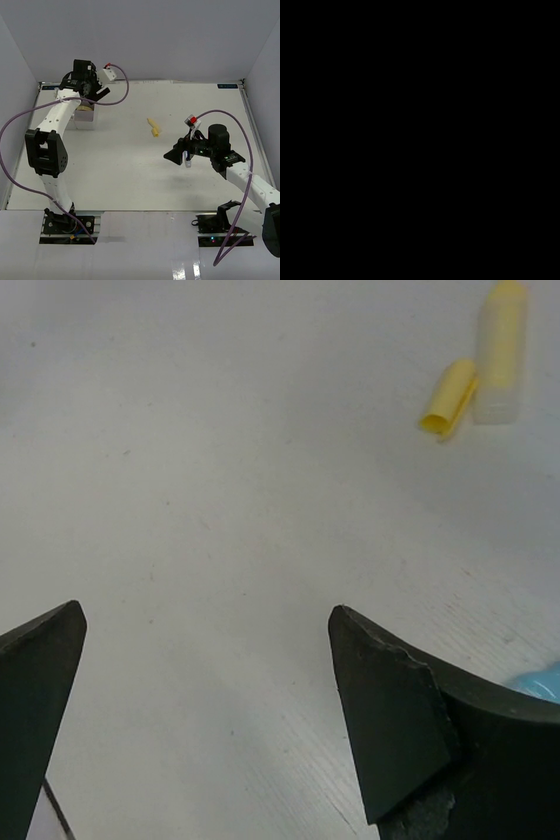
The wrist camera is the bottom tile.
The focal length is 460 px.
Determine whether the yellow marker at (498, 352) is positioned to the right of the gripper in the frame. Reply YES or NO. YES
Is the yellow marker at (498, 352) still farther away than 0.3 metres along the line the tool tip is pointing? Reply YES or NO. NO
